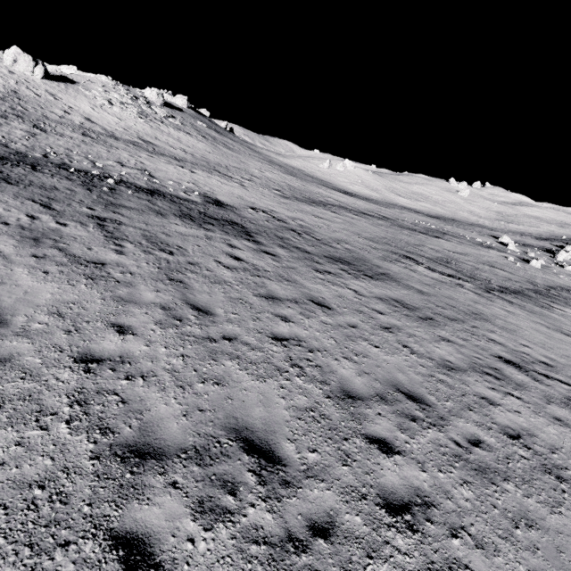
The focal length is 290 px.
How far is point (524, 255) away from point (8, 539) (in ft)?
154

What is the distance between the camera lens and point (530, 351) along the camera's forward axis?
437 inches

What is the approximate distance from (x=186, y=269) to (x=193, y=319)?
2.82m

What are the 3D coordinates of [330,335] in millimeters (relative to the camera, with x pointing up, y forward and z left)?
(-1438, 8289, -1308)

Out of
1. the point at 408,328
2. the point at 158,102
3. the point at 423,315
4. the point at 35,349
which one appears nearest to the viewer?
the point at 35,349

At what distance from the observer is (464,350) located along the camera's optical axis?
9.69m

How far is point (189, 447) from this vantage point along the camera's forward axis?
439cm

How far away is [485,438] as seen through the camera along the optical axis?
20.5 ft

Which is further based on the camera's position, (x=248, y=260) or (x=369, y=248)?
(x=369, y=248)

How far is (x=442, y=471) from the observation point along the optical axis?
521 centimetres

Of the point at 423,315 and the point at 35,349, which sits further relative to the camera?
the point at 423,315

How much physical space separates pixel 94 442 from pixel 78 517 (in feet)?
3.10

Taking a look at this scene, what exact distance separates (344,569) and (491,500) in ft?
10.4

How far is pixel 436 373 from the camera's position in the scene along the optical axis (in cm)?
800

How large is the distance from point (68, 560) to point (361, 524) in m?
3.58

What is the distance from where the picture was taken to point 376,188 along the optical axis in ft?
242

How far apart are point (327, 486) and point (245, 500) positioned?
130 centimetres

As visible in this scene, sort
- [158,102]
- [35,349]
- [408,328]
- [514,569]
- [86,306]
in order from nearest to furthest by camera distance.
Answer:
[514,569] → [35,349] → [86,306] → [408,328] → [158,102]

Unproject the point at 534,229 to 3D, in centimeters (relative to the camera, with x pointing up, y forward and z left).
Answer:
(1479, 7575, -6616)

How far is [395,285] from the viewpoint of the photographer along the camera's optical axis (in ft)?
45.2

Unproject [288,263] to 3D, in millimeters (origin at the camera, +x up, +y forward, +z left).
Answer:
(958, 12508, -137)

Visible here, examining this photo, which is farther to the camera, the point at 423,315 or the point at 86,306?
the point at 423,315

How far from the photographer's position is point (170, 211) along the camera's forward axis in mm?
14484
